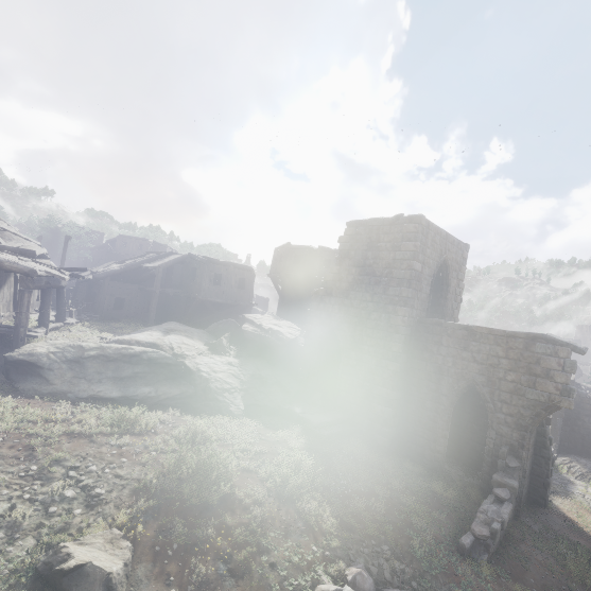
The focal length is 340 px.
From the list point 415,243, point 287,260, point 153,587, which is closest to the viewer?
point 153,587

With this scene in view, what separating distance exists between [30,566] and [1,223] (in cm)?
2118

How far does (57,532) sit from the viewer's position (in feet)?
22.8

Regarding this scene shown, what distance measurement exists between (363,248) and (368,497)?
1088 cm

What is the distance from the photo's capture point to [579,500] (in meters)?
16.6

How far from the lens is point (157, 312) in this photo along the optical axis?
27.7 m

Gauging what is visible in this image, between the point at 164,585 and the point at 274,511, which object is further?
the point at 274,511

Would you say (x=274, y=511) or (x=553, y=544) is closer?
(x=274, y=511)

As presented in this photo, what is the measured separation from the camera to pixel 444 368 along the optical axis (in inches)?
567

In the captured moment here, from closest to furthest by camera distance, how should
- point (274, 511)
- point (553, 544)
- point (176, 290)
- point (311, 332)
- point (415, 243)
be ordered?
point (274, 511) < point (553, 544) < point (415, 243) < point (311, 332) < point (176, 290)

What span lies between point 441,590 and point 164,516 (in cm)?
676

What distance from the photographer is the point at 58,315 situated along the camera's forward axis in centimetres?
1829

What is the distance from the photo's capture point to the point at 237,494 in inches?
345

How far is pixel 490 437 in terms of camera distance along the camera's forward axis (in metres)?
12.8

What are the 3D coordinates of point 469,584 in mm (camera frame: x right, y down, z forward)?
(4283, 7088, 8107)

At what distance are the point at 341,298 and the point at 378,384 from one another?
186 inches

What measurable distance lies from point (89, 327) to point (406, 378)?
17.8m

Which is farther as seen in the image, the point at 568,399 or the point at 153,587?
the point at 568,399

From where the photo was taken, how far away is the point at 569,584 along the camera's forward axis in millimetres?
9292

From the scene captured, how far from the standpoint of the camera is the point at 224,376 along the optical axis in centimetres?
1585

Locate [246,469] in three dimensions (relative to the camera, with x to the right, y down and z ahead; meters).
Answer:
(-1.43, 5.18, 10.10)

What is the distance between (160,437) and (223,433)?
219 centimetres

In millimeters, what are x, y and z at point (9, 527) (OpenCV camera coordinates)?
(-5516, 4497, 6734)
